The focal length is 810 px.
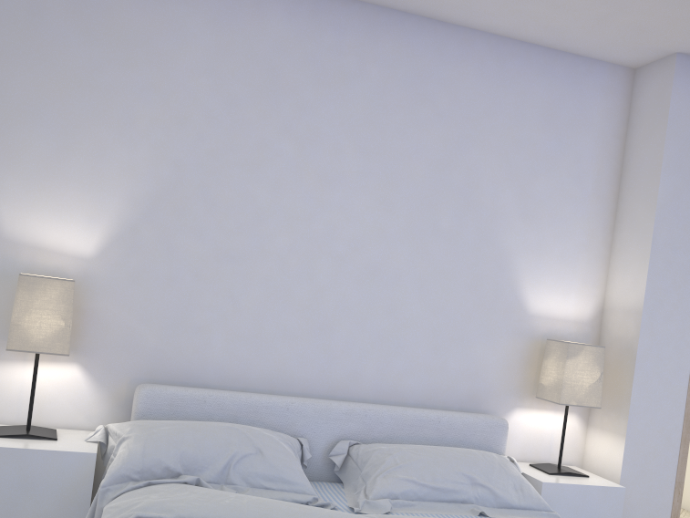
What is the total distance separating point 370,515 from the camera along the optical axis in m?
2.58

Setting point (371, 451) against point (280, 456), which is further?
point (371, 451)

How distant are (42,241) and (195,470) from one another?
1.09m

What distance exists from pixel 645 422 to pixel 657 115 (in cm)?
137

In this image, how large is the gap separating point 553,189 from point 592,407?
1011mm

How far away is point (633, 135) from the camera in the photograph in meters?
3.78

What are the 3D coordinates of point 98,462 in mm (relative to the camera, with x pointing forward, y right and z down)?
(3173, -974, 806)

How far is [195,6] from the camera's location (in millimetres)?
3314

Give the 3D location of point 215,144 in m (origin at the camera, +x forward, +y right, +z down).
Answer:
(3.32, -0.52, -0.46)

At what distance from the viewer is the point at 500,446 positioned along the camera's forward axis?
3.46 metres

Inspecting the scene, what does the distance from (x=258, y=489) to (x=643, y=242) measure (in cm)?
202

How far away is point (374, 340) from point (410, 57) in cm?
123

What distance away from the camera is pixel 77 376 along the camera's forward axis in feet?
10.4

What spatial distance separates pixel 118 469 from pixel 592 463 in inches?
85.7

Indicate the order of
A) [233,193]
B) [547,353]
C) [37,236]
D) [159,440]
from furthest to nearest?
[547,353] → [233,193] → [37,236] → [159,440]

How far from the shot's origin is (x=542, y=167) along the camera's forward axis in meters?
3.72

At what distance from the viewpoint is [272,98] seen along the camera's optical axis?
3391mm

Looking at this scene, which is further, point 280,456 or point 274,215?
point 274,215

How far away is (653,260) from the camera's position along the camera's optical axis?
11.6 feet

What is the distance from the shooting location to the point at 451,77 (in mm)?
3605

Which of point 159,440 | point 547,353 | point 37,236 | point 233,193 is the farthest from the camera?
point 547,353

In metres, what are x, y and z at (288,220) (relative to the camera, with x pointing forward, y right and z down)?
(3.40, -0.24, -0.16)

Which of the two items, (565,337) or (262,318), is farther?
(565,337)
